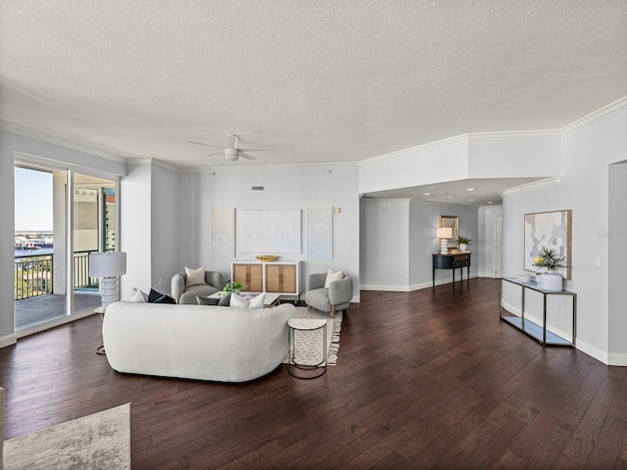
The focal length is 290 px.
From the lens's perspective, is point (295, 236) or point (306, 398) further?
point (295, 236)

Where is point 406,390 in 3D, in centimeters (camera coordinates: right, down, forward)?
(87, 145, 269)

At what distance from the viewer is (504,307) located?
5.32 m

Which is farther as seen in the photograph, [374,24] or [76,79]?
[76,79]

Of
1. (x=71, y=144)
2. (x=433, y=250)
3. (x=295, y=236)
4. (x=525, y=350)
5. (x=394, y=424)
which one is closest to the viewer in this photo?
(x=394, y=424)

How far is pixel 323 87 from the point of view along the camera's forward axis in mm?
2726

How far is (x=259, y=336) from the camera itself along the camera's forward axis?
2805 mm

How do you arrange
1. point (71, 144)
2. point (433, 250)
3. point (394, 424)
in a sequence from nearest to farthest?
point (394, 424)
point (71, 144)
point (433, 250)

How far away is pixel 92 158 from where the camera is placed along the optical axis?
194 inches

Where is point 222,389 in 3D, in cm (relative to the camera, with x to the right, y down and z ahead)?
(-86, 146, 274)

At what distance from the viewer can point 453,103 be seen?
120 inches

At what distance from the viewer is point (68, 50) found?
217 centimetres

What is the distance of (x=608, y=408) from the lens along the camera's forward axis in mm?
2411

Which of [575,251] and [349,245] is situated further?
[349,245]

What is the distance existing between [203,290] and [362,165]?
3.89 metres

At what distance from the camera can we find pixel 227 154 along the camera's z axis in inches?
162

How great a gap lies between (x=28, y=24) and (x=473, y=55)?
123 inches

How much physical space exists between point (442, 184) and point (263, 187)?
139 inches

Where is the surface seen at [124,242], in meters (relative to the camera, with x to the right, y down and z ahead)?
(-3.63, 0.15, 5.59)

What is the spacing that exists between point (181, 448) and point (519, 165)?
489cm

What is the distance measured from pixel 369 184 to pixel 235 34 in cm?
399

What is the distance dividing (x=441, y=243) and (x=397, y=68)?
233 inches

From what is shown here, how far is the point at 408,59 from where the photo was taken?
2.27m
